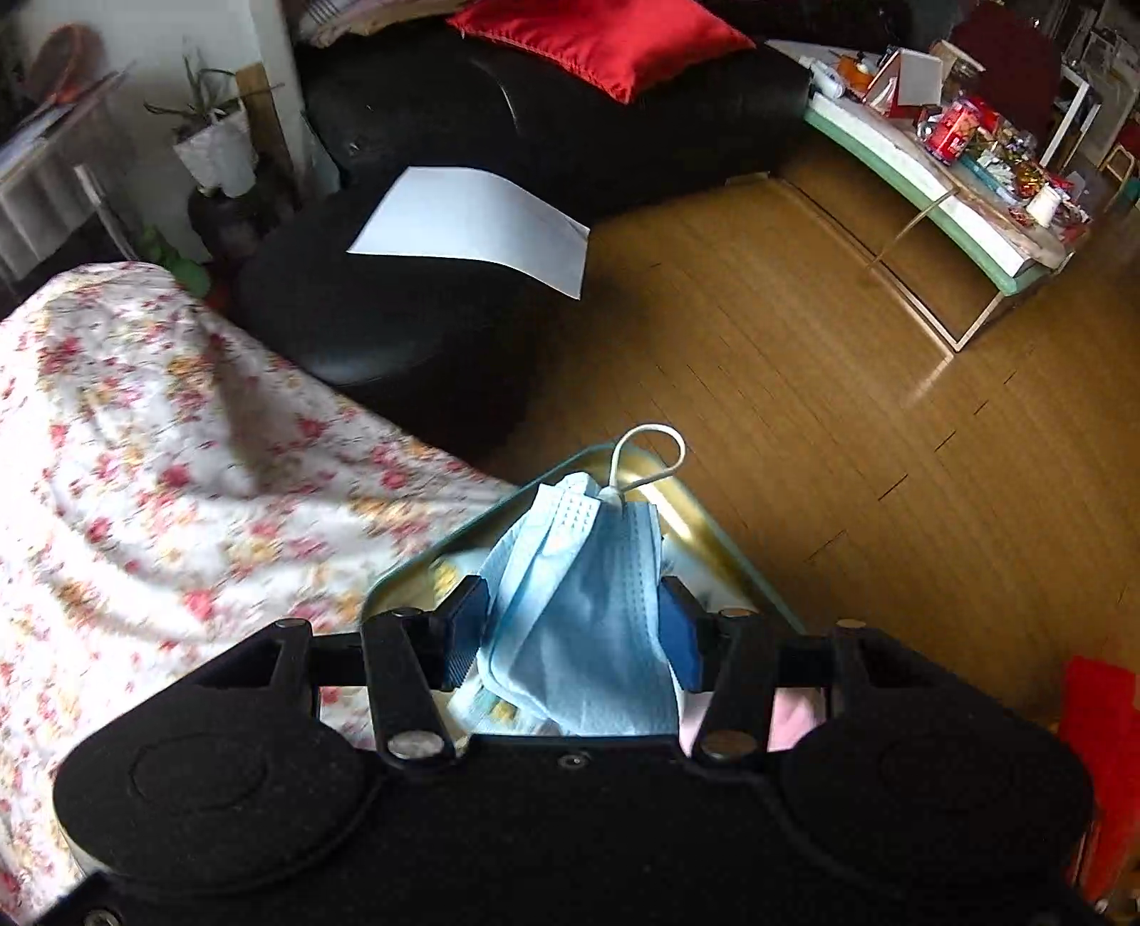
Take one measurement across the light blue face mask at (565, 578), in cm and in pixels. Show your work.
Actual span ~ 4.4 cm
Endpoints: (483, 576), (658, 581)
Span in the image = sqrt((658 - 483)**2 + (581 - 576)**2) = 175 px
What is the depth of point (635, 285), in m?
0.883
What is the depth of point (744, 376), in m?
0.808
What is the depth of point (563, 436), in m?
0.743
